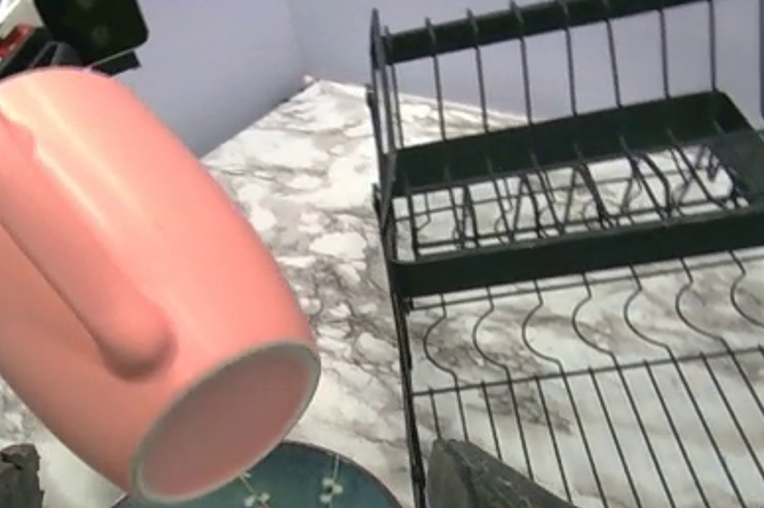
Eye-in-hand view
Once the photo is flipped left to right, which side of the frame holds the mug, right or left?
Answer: right
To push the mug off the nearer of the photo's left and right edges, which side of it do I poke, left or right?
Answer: right
